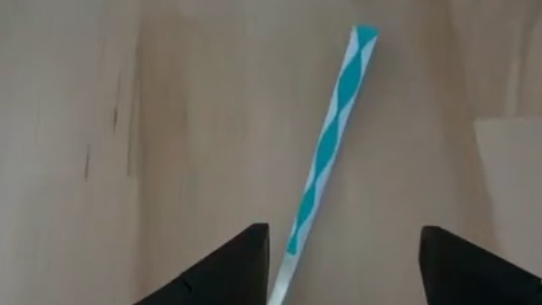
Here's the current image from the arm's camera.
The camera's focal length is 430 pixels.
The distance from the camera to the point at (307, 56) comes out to 0.187 metres.
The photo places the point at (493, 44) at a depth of 0.183 metres.
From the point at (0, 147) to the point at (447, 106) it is 0.183 metres.
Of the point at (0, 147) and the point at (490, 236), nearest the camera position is the point at (490, 236).
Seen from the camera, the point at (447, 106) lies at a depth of 0.176 metres.
